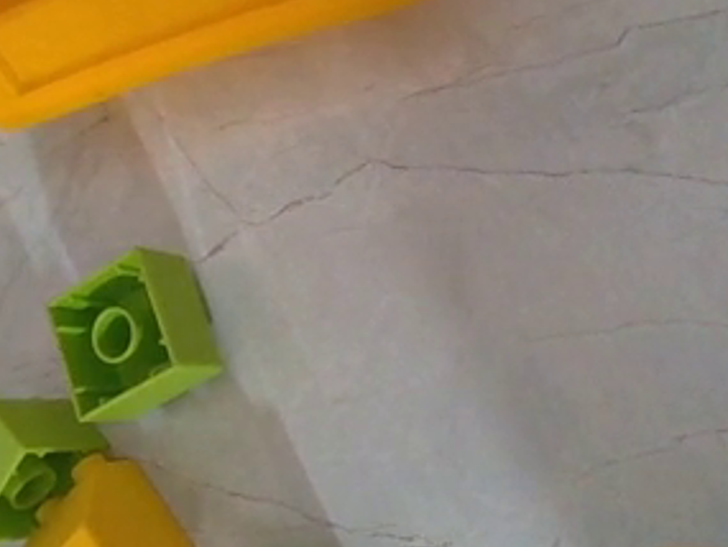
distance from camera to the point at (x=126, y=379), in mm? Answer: 243 millimeters
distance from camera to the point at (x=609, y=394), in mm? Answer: 206 millimeters
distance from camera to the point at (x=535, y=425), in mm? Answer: 212 millimeters
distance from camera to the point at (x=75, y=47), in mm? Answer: 224 millimeters
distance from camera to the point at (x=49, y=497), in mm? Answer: 252 millimeters
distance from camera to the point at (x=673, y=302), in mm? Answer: 202 millimeters
